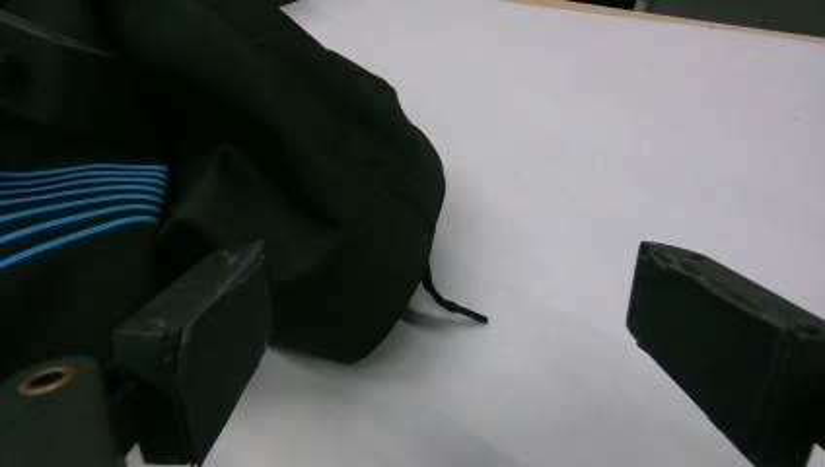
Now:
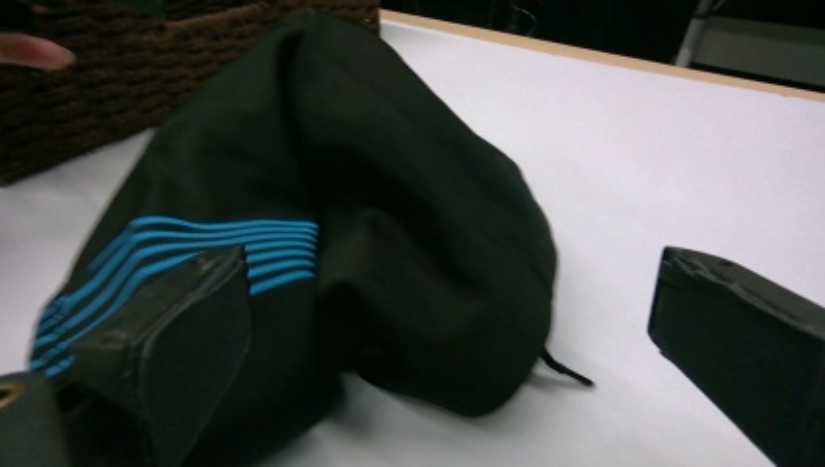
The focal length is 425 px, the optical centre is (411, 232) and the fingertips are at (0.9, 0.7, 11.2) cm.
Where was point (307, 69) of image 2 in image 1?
out of view
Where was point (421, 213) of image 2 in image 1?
[268, 142]
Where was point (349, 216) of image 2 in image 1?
[201, 155]
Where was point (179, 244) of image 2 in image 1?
out of view
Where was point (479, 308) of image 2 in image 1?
[334, 244]
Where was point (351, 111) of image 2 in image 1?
[182, 30]
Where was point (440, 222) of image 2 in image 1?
[288, 151]
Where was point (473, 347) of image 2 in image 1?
[330, 285]
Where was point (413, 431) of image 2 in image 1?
[288, 382]
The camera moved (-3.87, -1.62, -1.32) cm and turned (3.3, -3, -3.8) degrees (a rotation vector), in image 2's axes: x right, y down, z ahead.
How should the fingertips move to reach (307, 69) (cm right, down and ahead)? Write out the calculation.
Same point in image 1: out of view, so can't triangulate
Depth by eye ≈ 16.0 cm
Right of the camera = (x − centre x) × depth ÷ focal length = (307 − 411) × 16.0 ÷ 425 = -3.9 cm
Down from the camera = (y − centre y) × depth ÷ focal length = (69 − 232) × 16.0 ÷ 425 = -6.1 cm
Offset = (right, down, depth) − fingertips = (-3.9, -6.1, 16.0) − (0.9, 0.7, 11.2) = (-4.8, -6.8, 4.8) cm
Between the fingers? no
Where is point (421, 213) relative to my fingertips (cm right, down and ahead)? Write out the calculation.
Same point in image 1: (268, 142)
Lens distortion: small
With the camera's turn undone = (268, 142) rotated by (-3.3, 3, 3.8) degrees = (299, 160)
Shift in x = 299 − 421 = -122 px
Pixels from centre = 299 − 411 = -112 px
Depth = (focal length × move right − pixels from centre × move ahead) ÷ shift = (425 × (-3.87) − (-112) × (-1.32)) ÷ (-122) = (-1644.75 − 147.84) ÷ (-122) = -1792.59 ÷ (-122) = 14.7 cm
Right of the camera = (x − centre x) × depth ÷ focal length = (421 − 411) × 14.7 ÷ 425 = 0.3 cm
Down from the camera = (y − centre y) × depth ÷ focal length = (213 − 232) × 14.7 ÷ 425 = -0.7 cm
Offset = (right, down, depth) − fingertips = (0.3, -0.7, 14.7) − (0.9, 0.7, 11.2) = (-0.6, -1.4, 3.5) cm
Between the fingers? no
